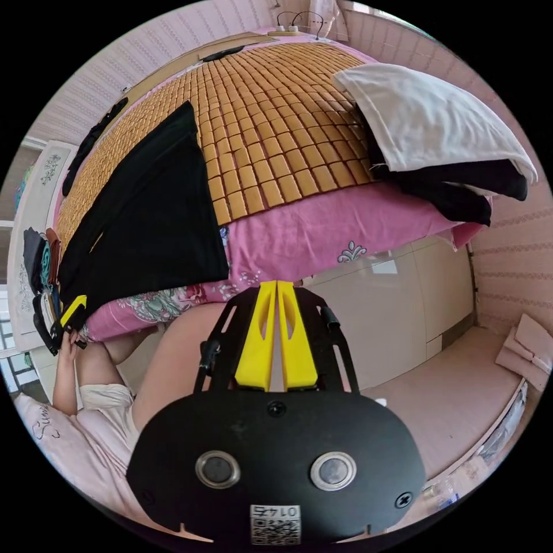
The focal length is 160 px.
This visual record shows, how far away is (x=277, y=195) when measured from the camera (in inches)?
7.12

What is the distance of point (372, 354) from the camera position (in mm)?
649

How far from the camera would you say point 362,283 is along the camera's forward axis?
0.641m

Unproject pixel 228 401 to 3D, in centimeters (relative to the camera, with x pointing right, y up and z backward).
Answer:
(-1.6, -4.1, -4.5)

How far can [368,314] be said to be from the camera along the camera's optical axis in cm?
64.3

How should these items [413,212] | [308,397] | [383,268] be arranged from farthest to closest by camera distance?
[383,268] > [413,212] > [308,397]

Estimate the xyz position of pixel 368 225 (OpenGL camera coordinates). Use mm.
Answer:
(116, 71, -175)

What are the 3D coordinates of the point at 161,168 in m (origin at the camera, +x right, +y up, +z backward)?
(-0.204, 0.202, -0.199)

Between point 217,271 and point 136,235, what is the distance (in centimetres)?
16.4

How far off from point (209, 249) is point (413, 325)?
0.911 metres

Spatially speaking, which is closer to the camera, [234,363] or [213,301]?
[234,363]

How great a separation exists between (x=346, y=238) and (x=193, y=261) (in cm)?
20.0

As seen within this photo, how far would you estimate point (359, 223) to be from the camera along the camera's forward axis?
0.175 metres

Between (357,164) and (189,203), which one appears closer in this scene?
(357,164)

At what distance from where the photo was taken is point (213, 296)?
214 millimetres

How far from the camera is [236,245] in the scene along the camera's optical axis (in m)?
0.194

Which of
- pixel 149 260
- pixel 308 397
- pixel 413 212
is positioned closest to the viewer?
pixel 308 397

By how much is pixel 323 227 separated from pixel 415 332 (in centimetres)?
84.1

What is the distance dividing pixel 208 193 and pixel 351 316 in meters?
0.685

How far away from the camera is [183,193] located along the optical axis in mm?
194

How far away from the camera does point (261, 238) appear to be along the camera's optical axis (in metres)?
0.189

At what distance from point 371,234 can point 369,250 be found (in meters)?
0.025

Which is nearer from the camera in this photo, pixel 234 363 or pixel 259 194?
pixel 234 363
